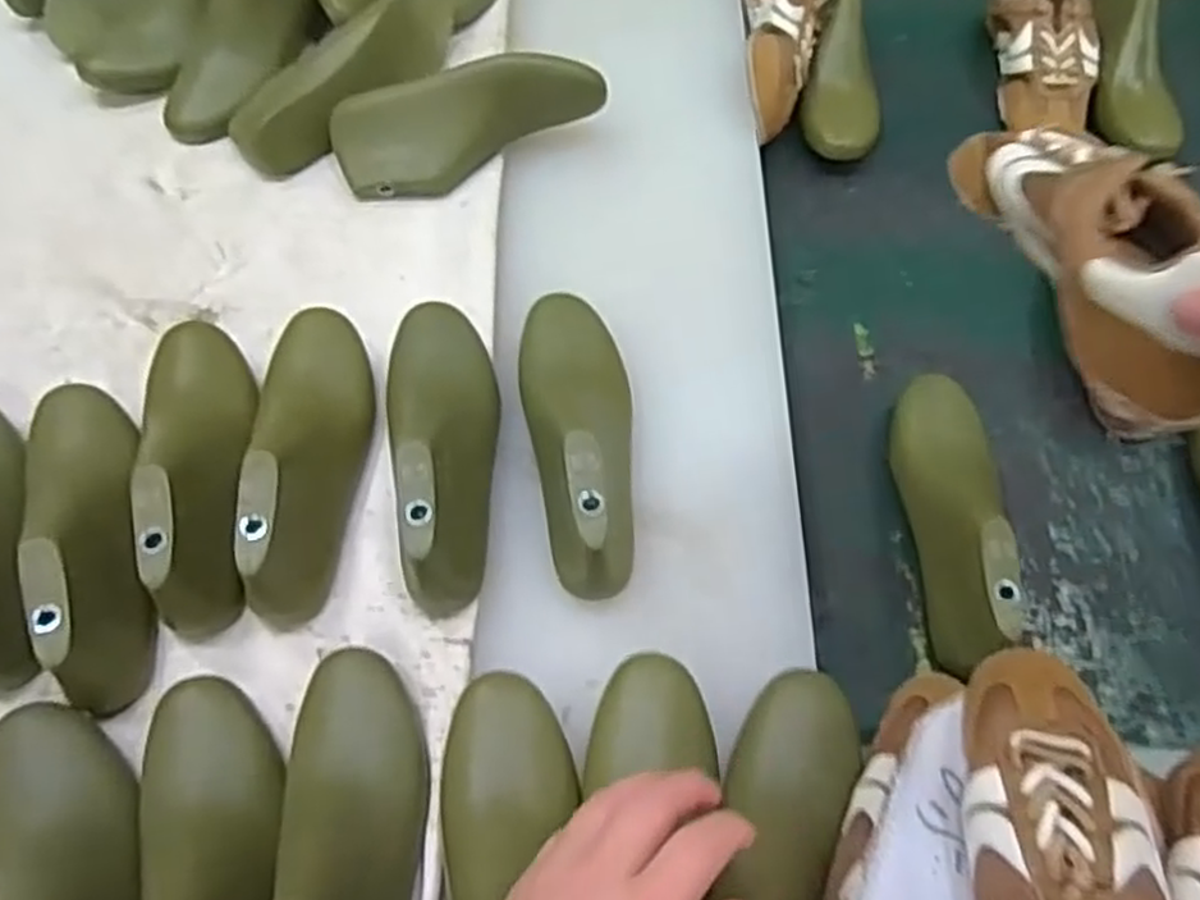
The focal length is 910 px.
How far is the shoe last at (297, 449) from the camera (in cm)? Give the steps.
Opposite edges: (344, 316), (264, 622)
Real span ≈ 21.5 cm
Apparent span = √((344 − 264)² + (622 − 316)²) = 316 px
Depth = focal length × real span ÷ apparent span = 910 × 21.5 ÷ 316 = 61.9 cm
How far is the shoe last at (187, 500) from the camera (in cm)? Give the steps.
Opposite edges: (203, 322), (180, 637)
Real span ≈ 21.5 cm
Apparent span = √((203 − 180)² + (637 − 322)²) = 316 px
Depth = focal length × real span ÷ apparent span = 910 × 21.5 ÷ 316 = 61.9 cm
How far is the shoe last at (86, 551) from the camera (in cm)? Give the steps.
Opposite edges: (65, 386), (101, 719)
Real span ≈ 21.7 cm
Apparent span = √((101 − 65)² + (719 − 386)²) = 335 px
Depth = focal length × real span ÷ apparent span = 910 × 21.7 ÷ 335 = 58.9 cm
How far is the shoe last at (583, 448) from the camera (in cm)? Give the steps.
Opposite edges: (555, 293), (616, 596)
Real span ≈ 21.3 cm
Apparent span = √((616 − 555)² + (596 − 293)²) = 309 px
Depth = focal length × real span ÷ apparent span = 910 × 21.3 ÷ 309 = 62.7 cm
